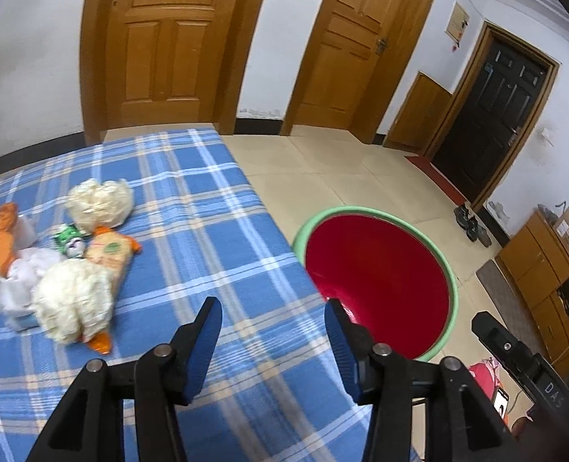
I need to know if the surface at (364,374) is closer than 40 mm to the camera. no
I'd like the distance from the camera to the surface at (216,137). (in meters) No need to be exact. 0.35 m
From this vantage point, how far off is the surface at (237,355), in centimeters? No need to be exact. 16 cm
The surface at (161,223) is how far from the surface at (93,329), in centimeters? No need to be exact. 13 cm
